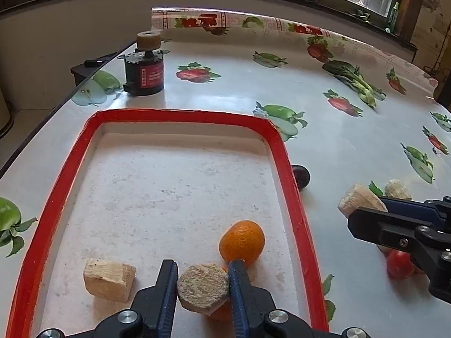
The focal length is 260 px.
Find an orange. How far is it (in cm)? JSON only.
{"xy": [241, 242], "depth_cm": 17.5}
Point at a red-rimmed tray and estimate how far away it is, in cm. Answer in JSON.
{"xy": [108, 132], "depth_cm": 28.4}
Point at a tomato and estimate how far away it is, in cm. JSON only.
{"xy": [400, 267], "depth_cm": 18.0}
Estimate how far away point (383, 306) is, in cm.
17.6
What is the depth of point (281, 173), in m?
0.25
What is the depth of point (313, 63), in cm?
52.2
